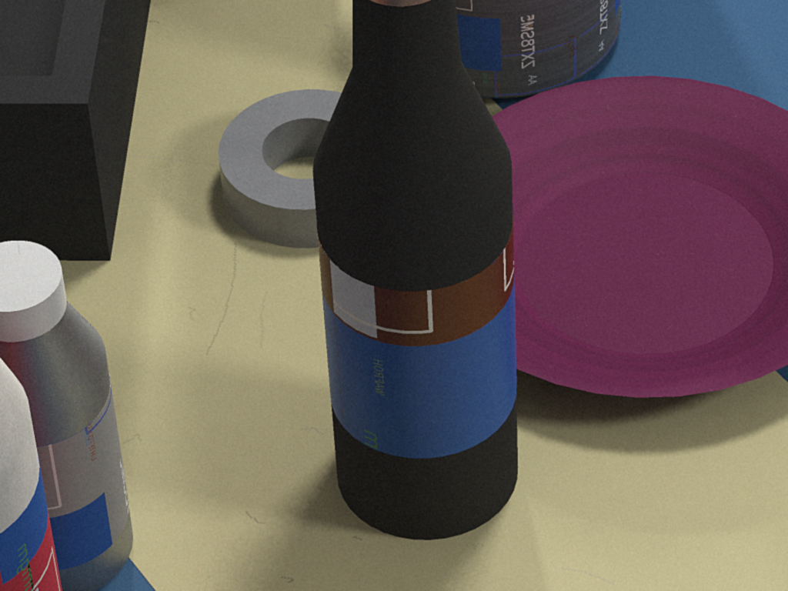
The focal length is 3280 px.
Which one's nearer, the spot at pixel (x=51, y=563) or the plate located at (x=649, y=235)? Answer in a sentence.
In this photo, of the spot at pixel (x=51, y=563) and the plate located at (x=649, y=235), the one closer to the camera is the spot at pixel (x=51, y=563).

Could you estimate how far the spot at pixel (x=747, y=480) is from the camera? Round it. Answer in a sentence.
The estimated depth of the spot at pixel (x=747, y=480) from the camera is 1.08 m.

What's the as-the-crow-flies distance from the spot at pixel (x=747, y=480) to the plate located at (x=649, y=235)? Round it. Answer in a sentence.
Between the spot at pixel (x=747, y=480) and the plate located at (x=649, y=235), the distance is 0.11 m.

